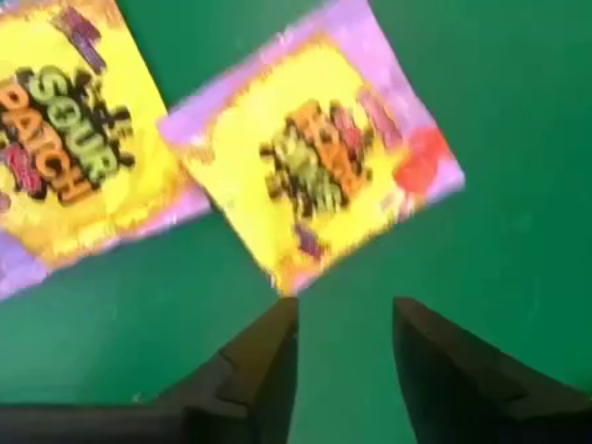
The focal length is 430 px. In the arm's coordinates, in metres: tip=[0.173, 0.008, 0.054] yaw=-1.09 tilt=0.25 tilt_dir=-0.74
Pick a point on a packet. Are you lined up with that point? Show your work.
Packet: pixel (22, 104)
Going straight down, the gripper lands at: (304, 257)
Offset right in the picture ≈ -0.087 m
Offset up in the picture ≈ 0.054 m
Picture right, in the arm's axes = (cos(yaw), sin(yaw)) = (cos(-1.09), sin(-1.09)) = (0.462, -0.887)
Picture up, in the arm's axes = (-sin(yaw), cos(yaw)) = (0.887, 0.462)
Move = offset right × picture right + offset up × picture up = -0.087 × (0.462, -0.887) + 0.054 × (0.887, 0.462) = (0.008, 0.102) m
New position = tip + move = (0.173, 0.008) + (0.008, 0.102) = (0.181, 0.110) m
Distance to move = √(0.008² + 0.102²) = 0.102 m
Lined up (within 0.02 m)? 0.102 ≥ 0.02, so no
